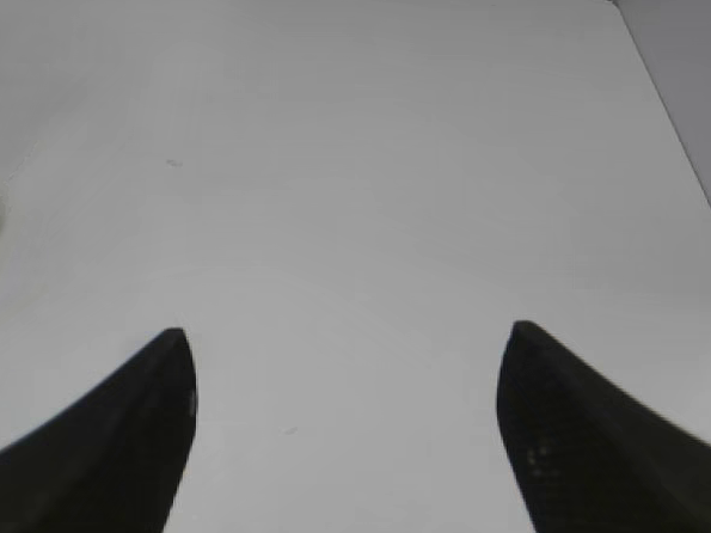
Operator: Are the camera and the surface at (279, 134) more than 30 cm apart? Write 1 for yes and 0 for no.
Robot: 1
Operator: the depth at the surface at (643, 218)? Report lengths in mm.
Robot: 429 mm.
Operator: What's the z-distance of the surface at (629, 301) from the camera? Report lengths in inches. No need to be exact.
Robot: 15 in.
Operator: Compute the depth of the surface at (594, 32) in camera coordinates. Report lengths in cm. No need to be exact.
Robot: 57 cm.
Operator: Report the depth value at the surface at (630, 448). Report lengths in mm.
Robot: 78 mm.
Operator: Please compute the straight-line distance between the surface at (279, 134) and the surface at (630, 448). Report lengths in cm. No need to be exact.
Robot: 41 cm.
